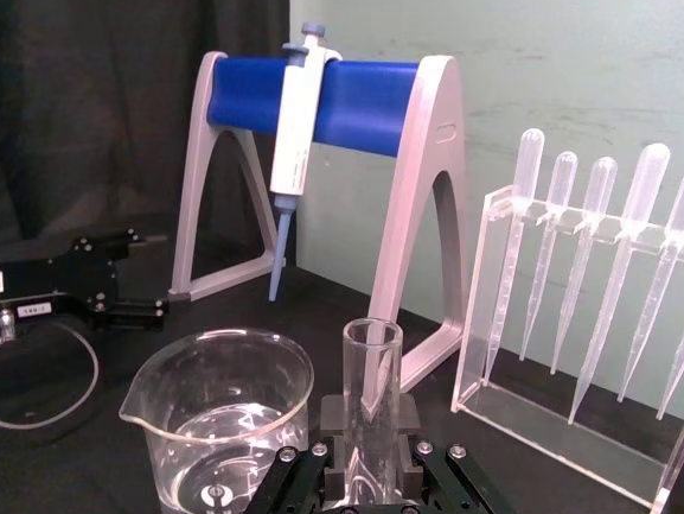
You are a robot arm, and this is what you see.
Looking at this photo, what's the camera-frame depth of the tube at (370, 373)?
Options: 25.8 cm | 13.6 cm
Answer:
13.6 cm
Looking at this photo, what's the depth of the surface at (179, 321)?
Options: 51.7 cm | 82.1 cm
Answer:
51.7 cm
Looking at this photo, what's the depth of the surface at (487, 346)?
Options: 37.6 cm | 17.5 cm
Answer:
37.6 cm
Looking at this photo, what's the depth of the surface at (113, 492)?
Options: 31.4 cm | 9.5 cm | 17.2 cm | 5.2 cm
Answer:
31.4 cm
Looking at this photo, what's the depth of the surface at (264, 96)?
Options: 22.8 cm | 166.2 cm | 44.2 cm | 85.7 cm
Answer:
44.2 cm
